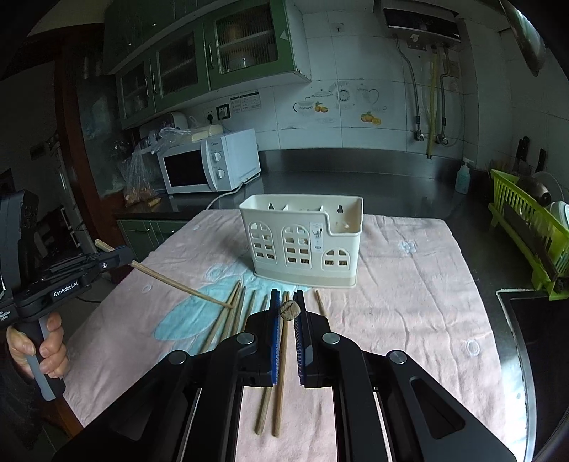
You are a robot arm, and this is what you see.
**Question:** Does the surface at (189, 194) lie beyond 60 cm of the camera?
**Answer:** Yes.

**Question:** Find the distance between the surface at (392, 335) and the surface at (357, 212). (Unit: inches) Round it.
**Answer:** Approximately 8 in.

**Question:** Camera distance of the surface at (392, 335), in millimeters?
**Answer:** Roughly 265 mm from the viewpoint.

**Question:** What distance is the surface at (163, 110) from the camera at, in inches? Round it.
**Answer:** About 33 in from the camera.

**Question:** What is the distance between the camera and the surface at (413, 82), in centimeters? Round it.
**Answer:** 67 cm.

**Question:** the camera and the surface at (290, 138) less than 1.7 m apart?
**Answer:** Yes.

